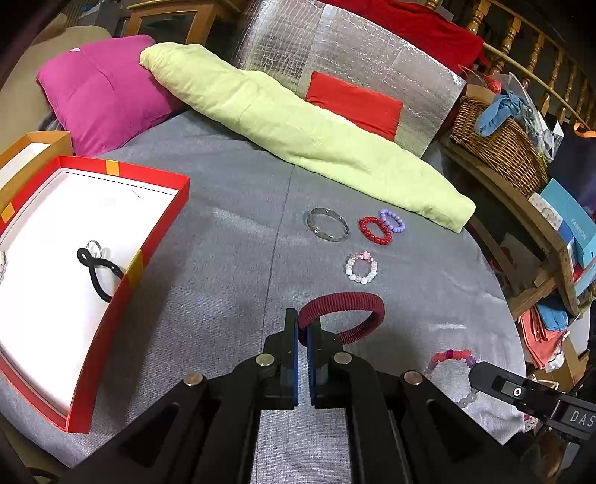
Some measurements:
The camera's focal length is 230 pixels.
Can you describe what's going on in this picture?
A black gripper holds a dark red band over a grey fabric surface scattered with bracelets, with a red-edged box on the left and cushions and a wicker basket behind.
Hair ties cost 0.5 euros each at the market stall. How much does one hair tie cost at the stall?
0.5 euros
Tell me if the red tray at (156, 238) is beyond 8 cm from the camera.
Yep
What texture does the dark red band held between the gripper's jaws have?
Ribbed
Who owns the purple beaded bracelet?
The photo doesn't show who it belongs to.
